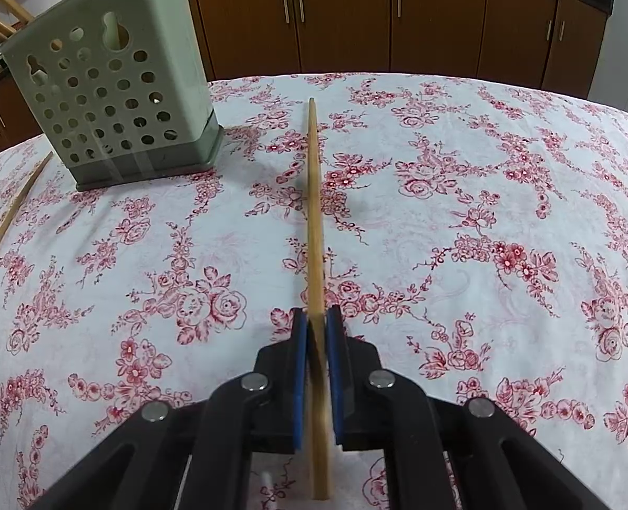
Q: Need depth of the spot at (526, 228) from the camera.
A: 15.4 centimetres
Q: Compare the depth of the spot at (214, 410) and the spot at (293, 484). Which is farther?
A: The spot at (293, 484)
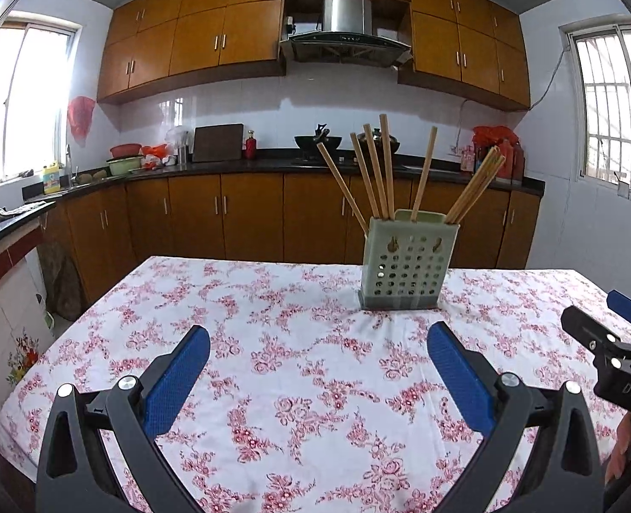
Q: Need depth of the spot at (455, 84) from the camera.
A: 141.9 centimetres
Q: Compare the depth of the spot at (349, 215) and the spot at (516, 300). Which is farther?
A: The spot at (349, 215)
